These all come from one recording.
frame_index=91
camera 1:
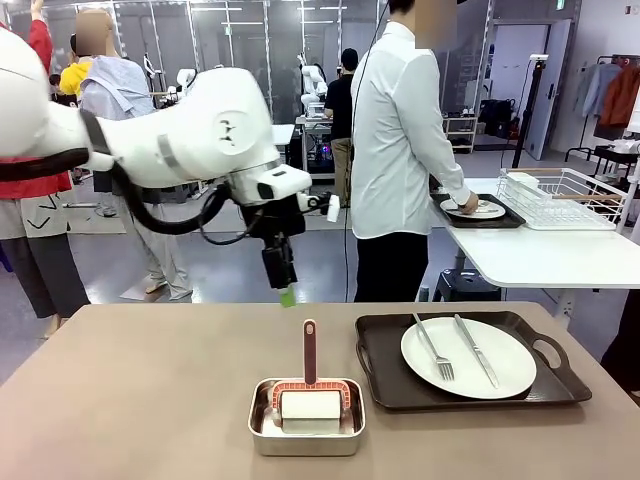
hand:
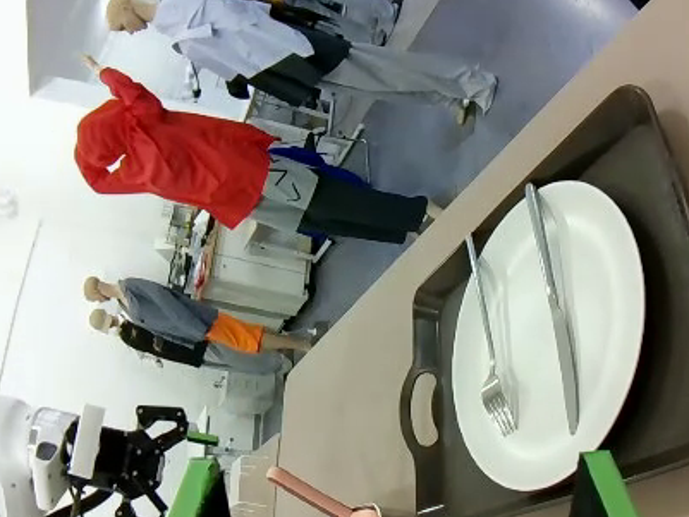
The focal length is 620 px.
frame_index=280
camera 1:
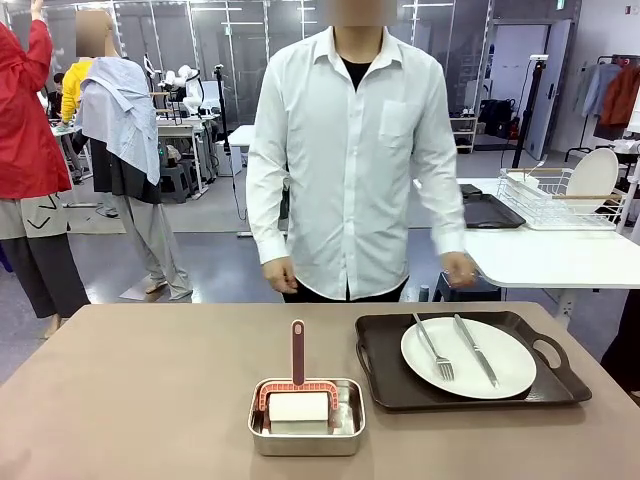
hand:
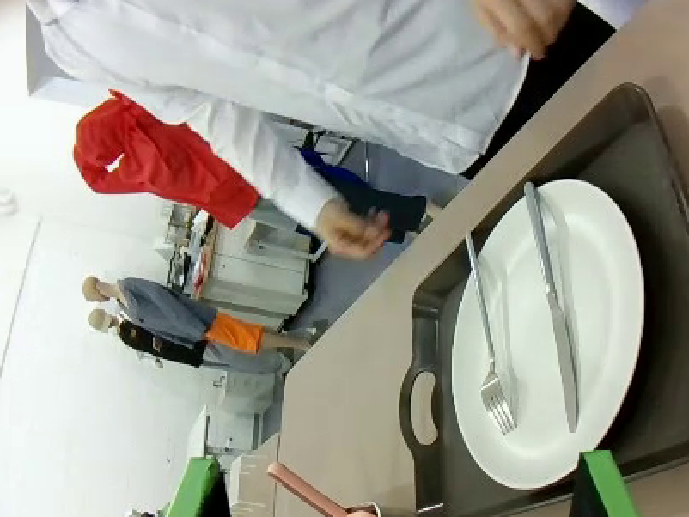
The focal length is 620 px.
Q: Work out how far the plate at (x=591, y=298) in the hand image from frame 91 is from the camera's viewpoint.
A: 44 centimetres.
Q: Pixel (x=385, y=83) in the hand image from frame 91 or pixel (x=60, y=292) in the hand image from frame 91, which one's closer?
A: Pixel (x=385, y=83) in the hand image from frame 91.
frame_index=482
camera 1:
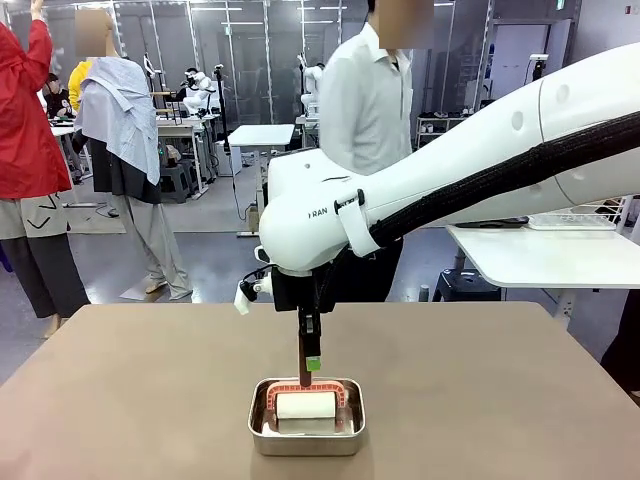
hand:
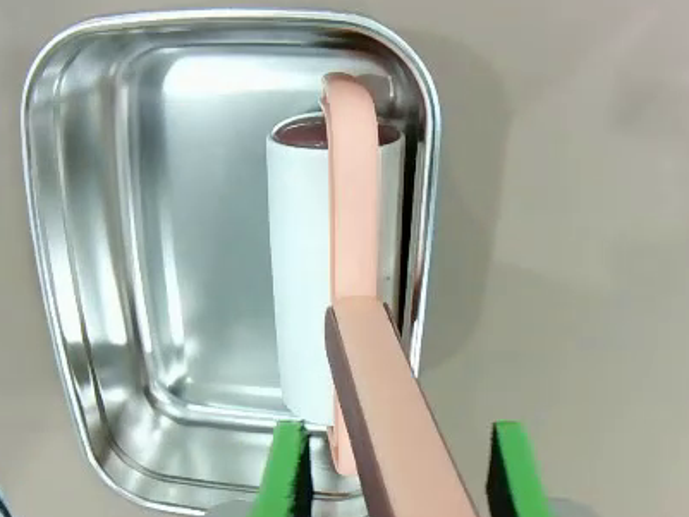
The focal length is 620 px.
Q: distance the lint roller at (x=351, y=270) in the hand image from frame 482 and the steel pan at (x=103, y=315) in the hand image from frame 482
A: 11 centimetres.
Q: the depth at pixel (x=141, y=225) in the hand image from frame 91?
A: 569 centimetres.
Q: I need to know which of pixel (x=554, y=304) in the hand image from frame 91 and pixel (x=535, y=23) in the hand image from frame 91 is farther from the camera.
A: Pixel (x=535, y=23) in the hand image from frame 91.
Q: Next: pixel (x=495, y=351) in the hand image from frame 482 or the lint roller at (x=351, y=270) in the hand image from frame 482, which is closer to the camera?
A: The lint roller at (x=351, y=270) in the hand image from frame 482.
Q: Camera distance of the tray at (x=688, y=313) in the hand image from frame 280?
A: 36 centimetres.
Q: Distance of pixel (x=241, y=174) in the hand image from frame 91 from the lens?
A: 264 centimetres.
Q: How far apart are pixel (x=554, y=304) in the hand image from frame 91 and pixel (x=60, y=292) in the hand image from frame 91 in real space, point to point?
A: 539 centimetres.
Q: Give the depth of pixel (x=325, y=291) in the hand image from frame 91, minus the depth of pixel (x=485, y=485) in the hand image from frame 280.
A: 416 centimetres.
